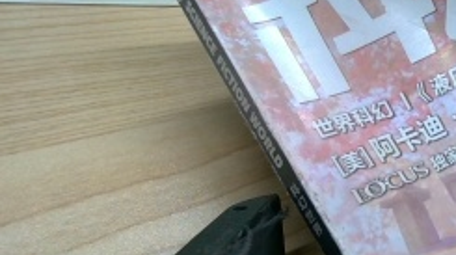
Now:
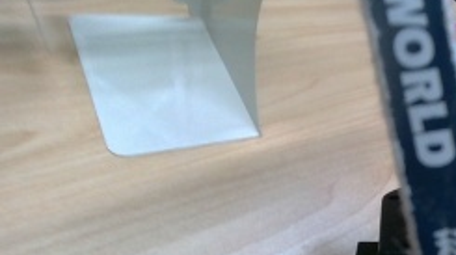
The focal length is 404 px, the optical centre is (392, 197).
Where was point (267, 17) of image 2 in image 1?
out of view
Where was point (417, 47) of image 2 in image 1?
moved
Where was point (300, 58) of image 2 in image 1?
out of view
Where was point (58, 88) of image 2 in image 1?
out of view
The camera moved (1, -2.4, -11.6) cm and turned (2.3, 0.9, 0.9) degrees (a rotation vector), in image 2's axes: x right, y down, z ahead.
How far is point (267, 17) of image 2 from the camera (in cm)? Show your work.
Same point in image 1: out of view, so can't triangulate
Estimated depth: about 35.6 cm
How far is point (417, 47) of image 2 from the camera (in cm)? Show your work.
Same point in image 1: it moved, so can't triangulate
Estimated depth: about 4.1 cm
